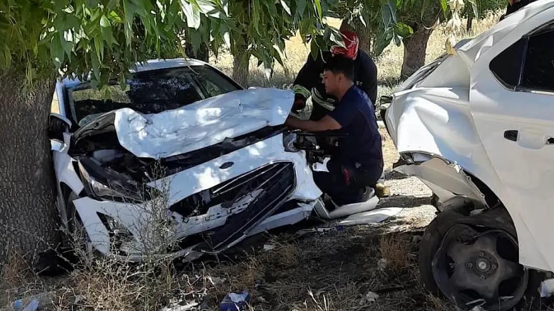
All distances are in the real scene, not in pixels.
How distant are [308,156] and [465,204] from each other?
52.4 inches

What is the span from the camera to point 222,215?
177 inches

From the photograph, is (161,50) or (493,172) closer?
(493,172)

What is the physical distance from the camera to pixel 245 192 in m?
4.52

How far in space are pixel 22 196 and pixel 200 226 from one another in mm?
1417

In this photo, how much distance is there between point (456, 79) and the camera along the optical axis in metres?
3.74

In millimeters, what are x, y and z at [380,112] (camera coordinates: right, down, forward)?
(748, -309, 4508)

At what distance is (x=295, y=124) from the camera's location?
5.21 metres

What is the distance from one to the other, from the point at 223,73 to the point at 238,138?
214 cm

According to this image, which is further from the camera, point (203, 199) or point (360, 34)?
point (360, 34)

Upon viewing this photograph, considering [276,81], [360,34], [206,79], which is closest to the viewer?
[206,79]

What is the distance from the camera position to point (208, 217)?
4472mm

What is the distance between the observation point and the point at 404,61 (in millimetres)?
17379

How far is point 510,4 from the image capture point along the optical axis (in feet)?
18.5

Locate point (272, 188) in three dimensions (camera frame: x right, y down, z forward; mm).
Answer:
(-33, 238, 4496)

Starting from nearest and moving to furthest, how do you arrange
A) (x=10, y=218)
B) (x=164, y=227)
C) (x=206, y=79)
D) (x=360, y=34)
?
(x=164, y=227), (x=10, y=218), (x=206, y=79), (x=360, y=34)

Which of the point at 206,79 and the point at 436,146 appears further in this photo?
the point at 206,79

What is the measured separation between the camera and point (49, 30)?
2.62 meters

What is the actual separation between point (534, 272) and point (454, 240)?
0.49 meters

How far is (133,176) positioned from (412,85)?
1986 millimetres

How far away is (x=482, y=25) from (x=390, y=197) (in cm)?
2060

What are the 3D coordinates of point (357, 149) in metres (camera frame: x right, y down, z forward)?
(0.72, -0.05, 5.56)

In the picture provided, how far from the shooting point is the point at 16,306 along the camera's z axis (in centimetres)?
401
